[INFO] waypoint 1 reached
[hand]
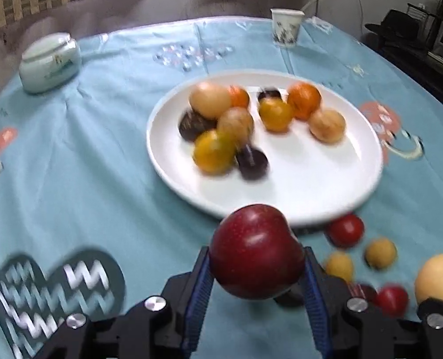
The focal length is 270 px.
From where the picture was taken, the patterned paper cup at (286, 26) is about 502 mm away.
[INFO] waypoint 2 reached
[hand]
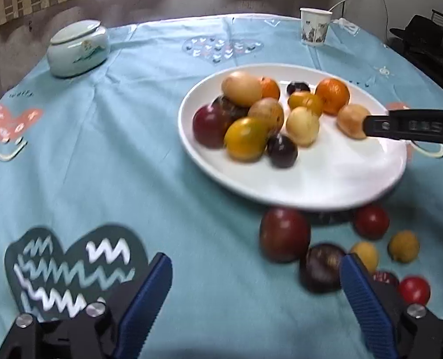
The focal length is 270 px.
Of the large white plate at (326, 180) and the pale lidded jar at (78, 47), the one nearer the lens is the large white plate.
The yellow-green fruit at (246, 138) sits 249 mm from the camera.
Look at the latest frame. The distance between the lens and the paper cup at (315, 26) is 496 mm.
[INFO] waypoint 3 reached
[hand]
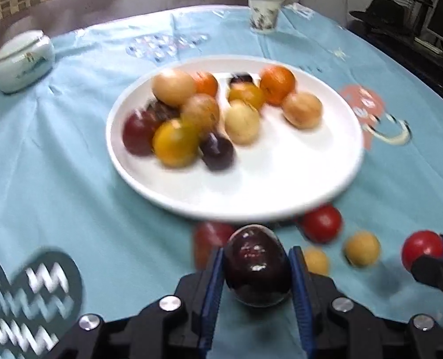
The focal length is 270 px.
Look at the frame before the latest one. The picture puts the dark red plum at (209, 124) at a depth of 260 mm.
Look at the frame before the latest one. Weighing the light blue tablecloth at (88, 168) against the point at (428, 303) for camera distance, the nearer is the point at (428, 303).
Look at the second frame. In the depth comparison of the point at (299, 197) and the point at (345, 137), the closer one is the point at (299, 197).
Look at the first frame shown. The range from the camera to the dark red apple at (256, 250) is 97 mm.
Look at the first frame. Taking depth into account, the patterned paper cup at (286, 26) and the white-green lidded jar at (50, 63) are 479 mm apart.
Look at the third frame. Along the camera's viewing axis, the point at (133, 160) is 244 mm out.
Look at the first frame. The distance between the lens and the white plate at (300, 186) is 260 mm.
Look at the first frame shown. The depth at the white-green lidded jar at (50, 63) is 391 mm.
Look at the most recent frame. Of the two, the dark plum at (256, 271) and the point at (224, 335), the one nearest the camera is the dark plum at (256, 271).
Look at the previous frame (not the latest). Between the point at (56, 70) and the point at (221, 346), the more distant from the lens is the point at (56, 70).
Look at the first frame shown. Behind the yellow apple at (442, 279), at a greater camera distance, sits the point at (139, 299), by 82 mm.
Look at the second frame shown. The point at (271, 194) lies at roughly 241 mm from the camera.
